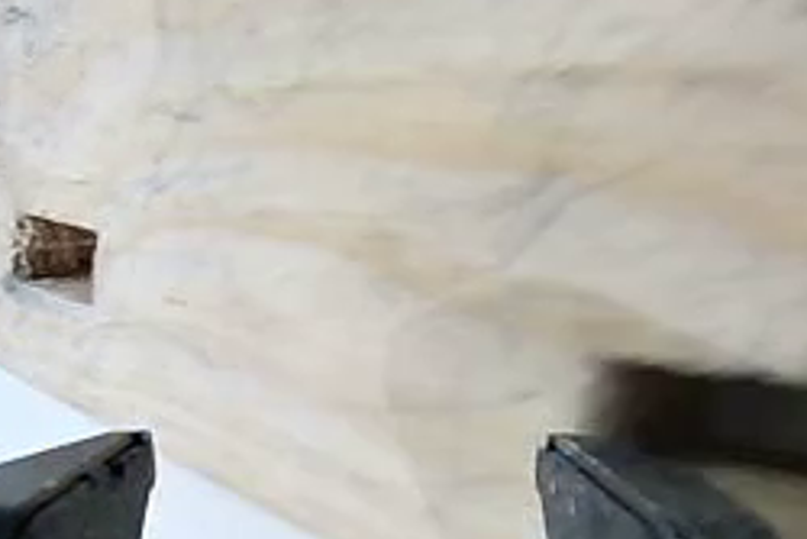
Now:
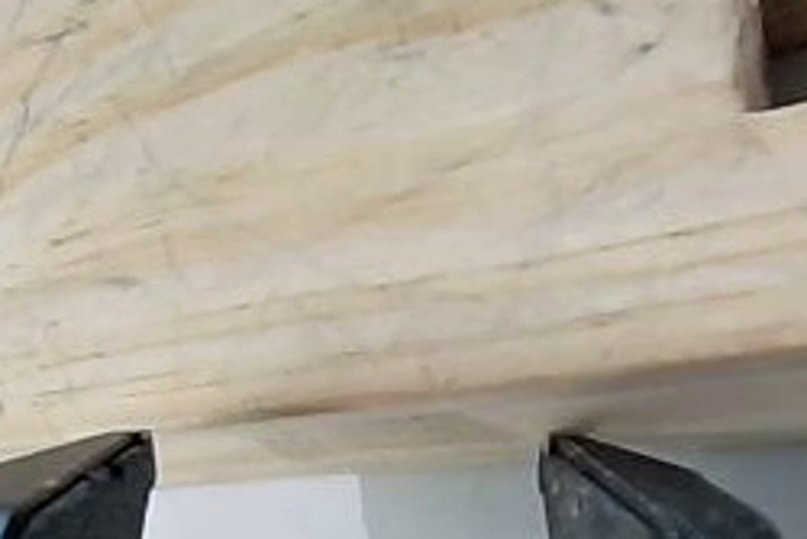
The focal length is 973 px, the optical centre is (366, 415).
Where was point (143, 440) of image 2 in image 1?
on the gripper
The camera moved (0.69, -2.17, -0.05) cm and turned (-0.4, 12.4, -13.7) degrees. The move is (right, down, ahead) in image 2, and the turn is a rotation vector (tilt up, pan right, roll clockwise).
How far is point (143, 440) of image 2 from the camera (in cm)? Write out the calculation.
In image 1: it moves with the camera, so can't triangulate
Estimated depth ~ 9.4 cm
